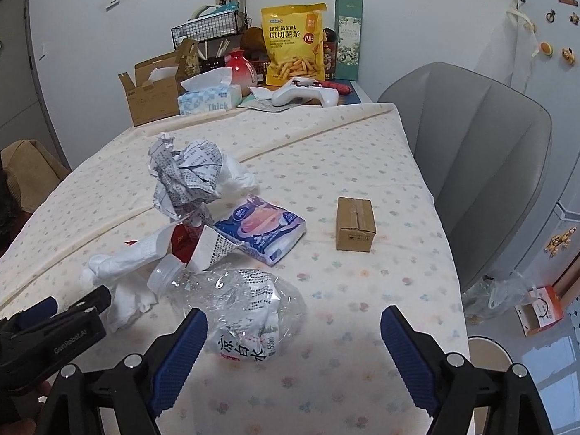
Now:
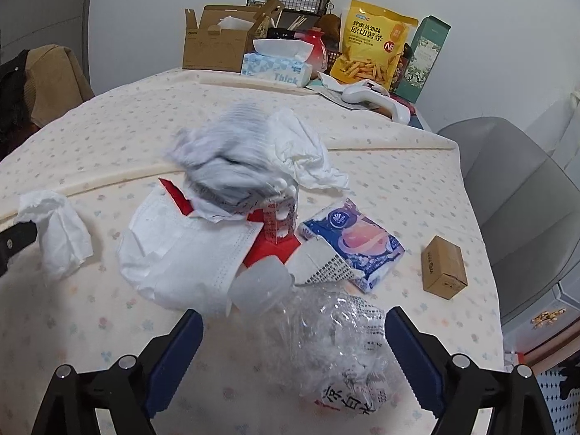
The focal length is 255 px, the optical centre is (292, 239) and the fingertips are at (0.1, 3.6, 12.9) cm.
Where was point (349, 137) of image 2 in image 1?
[267, 140]
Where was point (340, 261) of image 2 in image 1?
[225, 245]
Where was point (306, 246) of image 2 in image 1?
[201, 241]
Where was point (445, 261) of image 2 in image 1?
[345, 217]
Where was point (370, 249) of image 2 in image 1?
[263, 228]
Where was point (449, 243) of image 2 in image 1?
[353, 199]
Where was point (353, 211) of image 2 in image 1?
[255, 203]
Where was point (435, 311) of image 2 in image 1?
[352, 266]
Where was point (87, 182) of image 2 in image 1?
[73, 245]
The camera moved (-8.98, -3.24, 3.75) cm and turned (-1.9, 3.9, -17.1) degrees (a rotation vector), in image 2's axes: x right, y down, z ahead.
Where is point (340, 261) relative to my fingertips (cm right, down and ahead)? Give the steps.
In image 1: (225, 245)
Lens distortion: small
Without the rotation = (225, 245) rotated by (1.9, -3.9, 17.1) degrees = (209, 214)
Disparity in x = 209 − 340 = -131 px
Pixels from centre = 209 − 292 = -83 px
Depth = (focal length × move right − pixels from centre × move ahead) / disparity = (255 × (-8.98) − (-83) × 3.75) / (-131) = (-2289.9 − (-311.25)) / (-131) = -1978.65 / (-131) = 15.1 cm
Right of the camera = (x − centre x) × depth / focal length = (340 − 292) × 15.1 / 255 = 2.8 cm
Down from the camera = (y − centre y) × depth / focal length = (261 − 239) × 15.1 / 255 = 1.3 cm
Offset = (right, down, depth) − fingertips = (2.8, 1.3, 15.1) − (0.1, 3.6, 12.9) = (2.7, -2.3, 2.2) cm
Between the fingers? no
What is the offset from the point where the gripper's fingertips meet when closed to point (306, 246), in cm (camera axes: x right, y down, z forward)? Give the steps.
In image 1: (201, 241)
Lens distortion: small
Without the rotation = (201, 241) rotated by (1.9, -3.9, 17.1) degrees = (186, 202)
Disparity in x = 186 − 306 = -120 px
Pixels from centre = 186 − 292 = -106 px
Depth = (focal length × move right − pixels from centre × move ahead) / disparity = (255 × (-8.98) − (-106) × 3.75) / (-120) = (-2289.9 − (-397.5)) / (-120) = -1892.4 / (-120) = 15.8 cm
Right of the camera = (x − centre x) × depth / focal length = (306 − 292) × 15.8 / 255 = 0.9 cm
Down from the camera = (y − centre y) × depth / focal length = (246 − 239) × 15.8 / 255 = 0.4 cm
Offset = (right, down, depth) − fingertips = (0.9, 0.4, 15.8) − (0.1, 3.6, 12.9) = (0.8, -3.2, 2.9) cm
Between the fingers? no
